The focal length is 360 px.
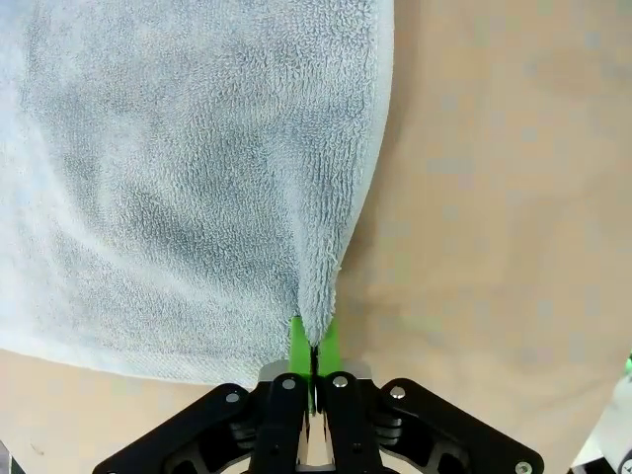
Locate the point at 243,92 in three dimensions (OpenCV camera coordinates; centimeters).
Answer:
(-2.6, -5.5, 12.2)

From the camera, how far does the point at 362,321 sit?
0.153 m

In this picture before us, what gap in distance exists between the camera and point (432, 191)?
13.2 cm

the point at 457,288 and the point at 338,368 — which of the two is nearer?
the point at 338,368

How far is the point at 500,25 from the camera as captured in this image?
10.6 cm

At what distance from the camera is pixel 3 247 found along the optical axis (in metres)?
0.158

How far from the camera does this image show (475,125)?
12.1 centimetres

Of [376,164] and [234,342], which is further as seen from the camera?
[234,342]

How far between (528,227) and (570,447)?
0.601ft

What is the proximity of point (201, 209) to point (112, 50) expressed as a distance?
81 mm

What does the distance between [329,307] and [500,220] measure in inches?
3.05

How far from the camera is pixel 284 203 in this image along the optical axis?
13.6cm

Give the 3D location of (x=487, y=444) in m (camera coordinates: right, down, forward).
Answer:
(0.044, 0.051, 0.074)

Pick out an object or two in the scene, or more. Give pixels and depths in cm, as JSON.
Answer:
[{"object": "towel", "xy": [197, 169], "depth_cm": 13.3}]

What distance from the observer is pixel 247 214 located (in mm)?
140

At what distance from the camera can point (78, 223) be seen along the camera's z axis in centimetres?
14.5

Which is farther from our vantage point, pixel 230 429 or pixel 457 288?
pixel 457 288
